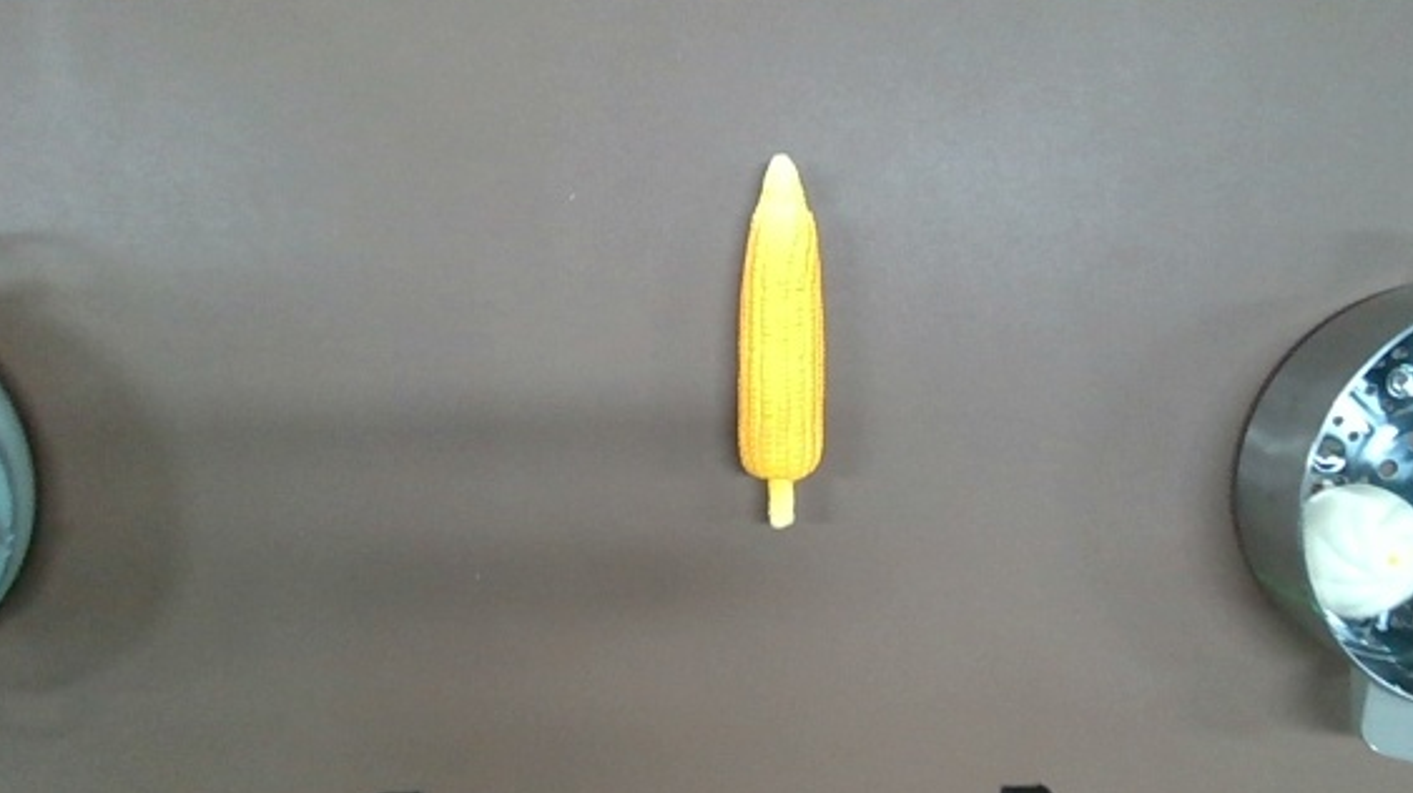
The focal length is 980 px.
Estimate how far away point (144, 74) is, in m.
0.553
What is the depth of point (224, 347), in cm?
57.9
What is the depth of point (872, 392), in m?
0.576
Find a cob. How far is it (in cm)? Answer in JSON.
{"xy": [784, 317], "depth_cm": 53.5}
